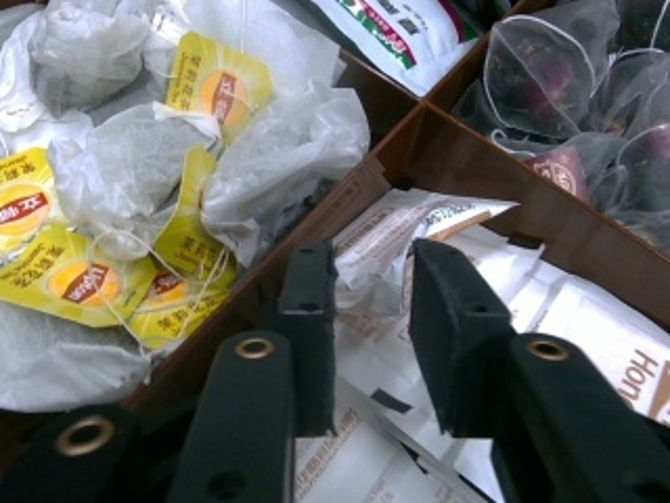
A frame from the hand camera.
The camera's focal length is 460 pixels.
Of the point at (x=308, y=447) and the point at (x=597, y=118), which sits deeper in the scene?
the point at (x=597, y=118)
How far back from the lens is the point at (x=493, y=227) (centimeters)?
14.0 centimeters
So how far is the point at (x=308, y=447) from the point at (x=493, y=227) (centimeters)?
8.3 centimeters
